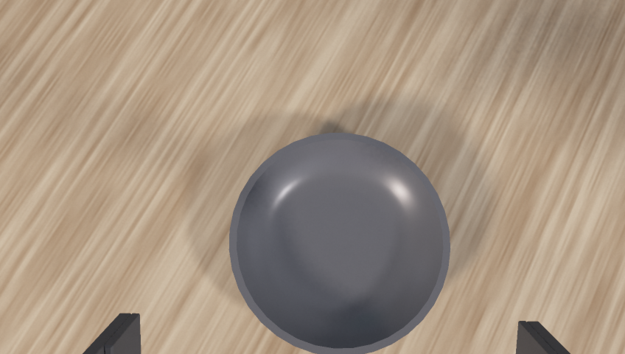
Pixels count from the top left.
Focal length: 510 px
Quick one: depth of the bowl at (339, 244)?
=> 219mm
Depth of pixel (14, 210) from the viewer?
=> 217mm
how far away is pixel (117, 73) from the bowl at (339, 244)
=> 127mm
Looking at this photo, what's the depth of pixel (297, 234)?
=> 218mm
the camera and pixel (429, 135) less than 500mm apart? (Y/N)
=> Y
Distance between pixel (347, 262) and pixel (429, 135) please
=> 71mm
